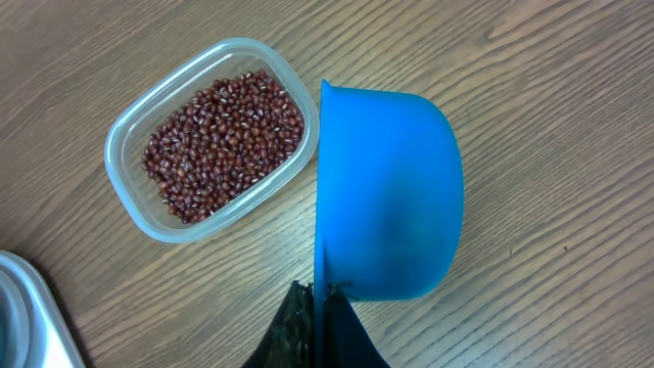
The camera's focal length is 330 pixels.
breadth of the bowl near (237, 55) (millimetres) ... 161
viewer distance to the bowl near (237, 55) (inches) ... 10.1
